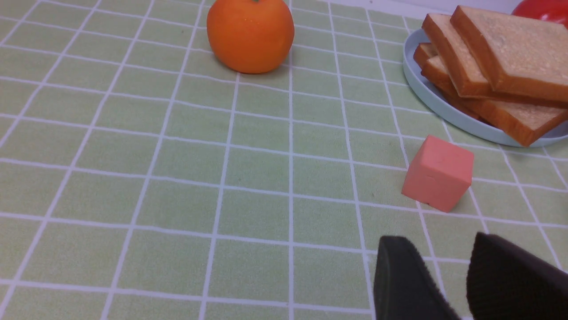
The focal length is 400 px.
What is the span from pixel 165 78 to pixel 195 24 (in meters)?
0.10

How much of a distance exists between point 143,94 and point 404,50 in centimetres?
26.4

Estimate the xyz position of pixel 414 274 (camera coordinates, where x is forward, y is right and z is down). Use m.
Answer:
(0.090, 0.029, 0.024)

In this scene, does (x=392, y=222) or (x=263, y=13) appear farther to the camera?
(x=263, y=13)

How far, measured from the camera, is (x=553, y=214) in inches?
12.50

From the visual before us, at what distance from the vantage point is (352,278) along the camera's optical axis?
0.24 metres

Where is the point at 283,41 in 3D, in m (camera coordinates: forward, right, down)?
(0.346, -0.002, -0.107)

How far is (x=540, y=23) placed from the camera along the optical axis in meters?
0.40

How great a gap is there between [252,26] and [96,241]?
0.20m

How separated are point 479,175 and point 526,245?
0.217ft

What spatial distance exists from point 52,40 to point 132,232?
0.702 ft

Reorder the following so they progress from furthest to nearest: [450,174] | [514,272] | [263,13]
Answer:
[263,13], [450,174], [514,272]

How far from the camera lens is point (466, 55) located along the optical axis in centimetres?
35.6

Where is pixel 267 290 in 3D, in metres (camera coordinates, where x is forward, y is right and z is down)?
(0.229, -0.010, 0.072)

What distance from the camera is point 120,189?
0.26 m

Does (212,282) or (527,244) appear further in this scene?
(527,244)

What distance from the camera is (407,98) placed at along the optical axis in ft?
1.28

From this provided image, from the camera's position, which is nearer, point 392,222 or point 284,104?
point 392,222

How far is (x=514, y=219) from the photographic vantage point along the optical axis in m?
0.31

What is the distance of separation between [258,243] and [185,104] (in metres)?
0.14

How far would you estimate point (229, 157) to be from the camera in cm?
29.3

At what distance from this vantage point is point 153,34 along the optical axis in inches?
15.09

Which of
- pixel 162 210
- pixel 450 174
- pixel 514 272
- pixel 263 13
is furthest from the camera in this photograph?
pixel 263 13
